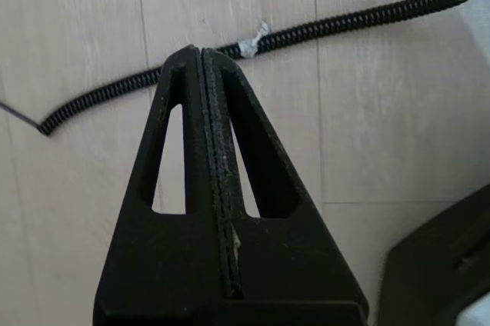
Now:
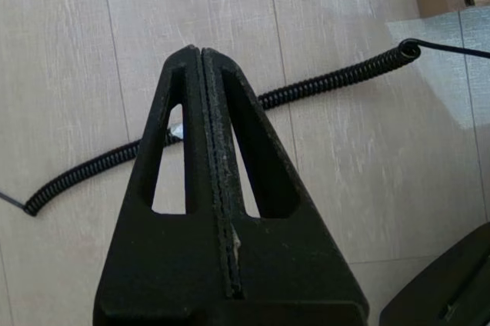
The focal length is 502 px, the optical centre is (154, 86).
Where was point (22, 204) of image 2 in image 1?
[37, 124]
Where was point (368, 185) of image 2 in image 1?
[391, 128]
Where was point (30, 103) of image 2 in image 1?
[47, 22]
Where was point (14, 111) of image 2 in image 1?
[30, 30]
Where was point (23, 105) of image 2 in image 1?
[40, 24]
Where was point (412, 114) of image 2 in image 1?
[447, 59]
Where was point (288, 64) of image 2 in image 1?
out of view
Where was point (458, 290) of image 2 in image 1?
[477, 244]
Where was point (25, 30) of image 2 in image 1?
out of view
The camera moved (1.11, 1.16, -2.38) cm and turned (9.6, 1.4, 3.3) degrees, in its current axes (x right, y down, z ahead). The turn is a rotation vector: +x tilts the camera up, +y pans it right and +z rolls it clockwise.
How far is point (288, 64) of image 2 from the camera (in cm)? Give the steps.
Same point in image 1: out of view, so can't triangulate
Estimated depth ≈ 61.5 cm
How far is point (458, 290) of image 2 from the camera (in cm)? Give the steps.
Same point in image 1: (477, 244)
Lens distortion: small
With the camera's turn undone = (477, 244) rotated by (-9.6, -1.4, -3.3) degrees = (492, 319)
Disparity in x = 492 - 458 = 34 px
Pixels from centre = 492 - 154 = 338 px
Depth = (focal length * move right - pixels from centre * move ahead) / disparity = (502 * 1.11 - 338 * (-2.38)) / 34 = (557.22 - (-804.44)) / 34 = 1361.66 / 34 = 40.0 cm
